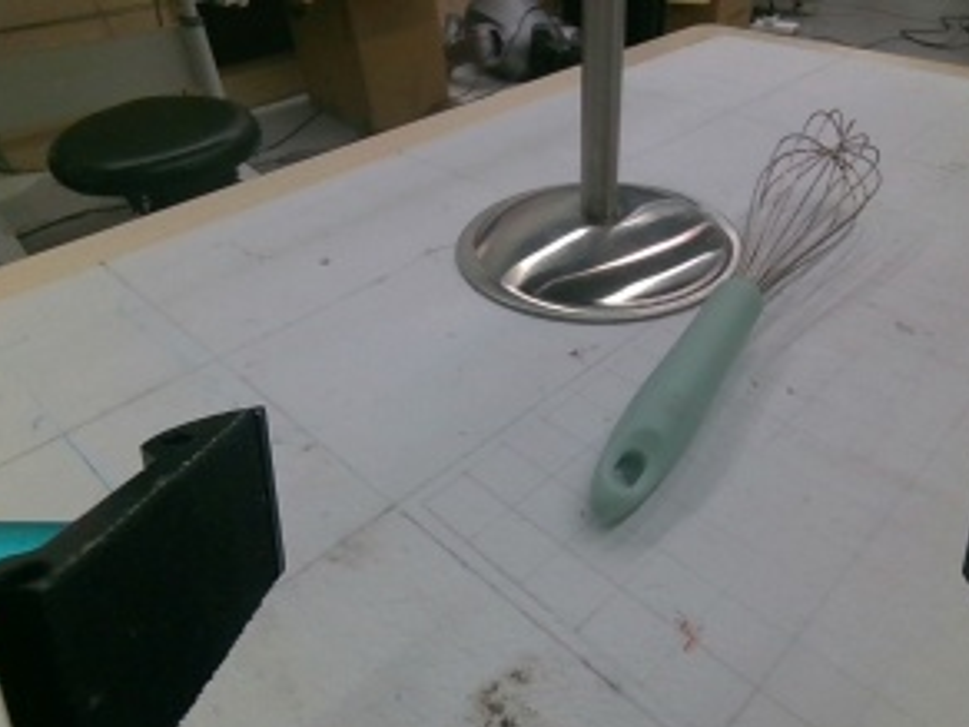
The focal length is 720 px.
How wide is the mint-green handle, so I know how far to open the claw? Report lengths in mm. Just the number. 24
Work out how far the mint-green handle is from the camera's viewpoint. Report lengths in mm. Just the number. 255
